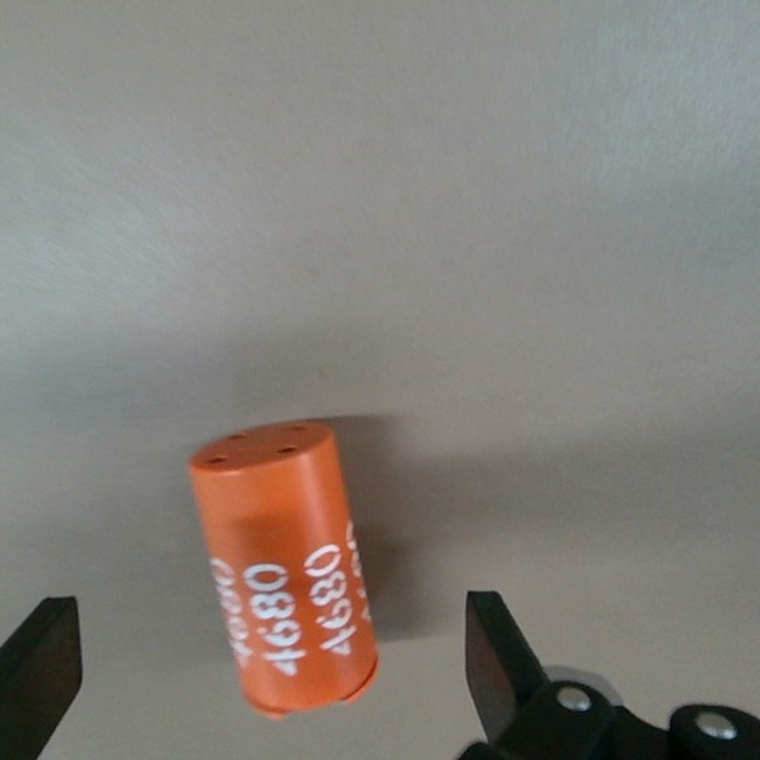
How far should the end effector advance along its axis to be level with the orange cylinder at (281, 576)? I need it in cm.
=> 2.7 cm
